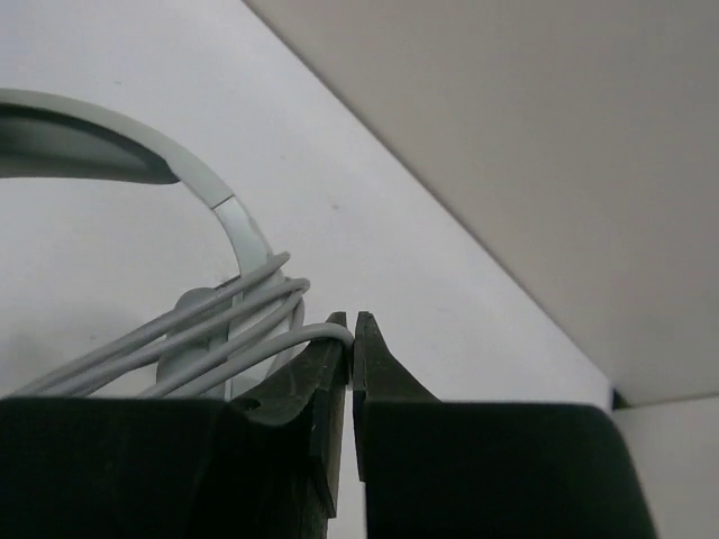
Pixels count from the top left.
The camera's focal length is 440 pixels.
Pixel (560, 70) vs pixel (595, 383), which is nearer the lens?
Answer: pixel (560, 70)
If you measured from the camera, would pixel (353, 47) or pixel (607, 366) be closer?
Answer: That's pixel (353, 47).
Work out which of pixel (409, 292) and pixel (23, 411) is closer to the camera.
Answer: It's pixel (23, 411).
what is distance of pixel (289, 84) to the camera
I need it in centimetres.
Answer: 54.2 centimetres or so.
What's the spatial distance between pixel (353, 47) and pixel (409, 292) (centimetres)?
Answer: About 30.6 centimetres, straight-line.
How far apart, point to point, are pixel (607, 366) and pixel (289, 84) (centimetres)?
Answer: I'd say 62.9 centimetres.
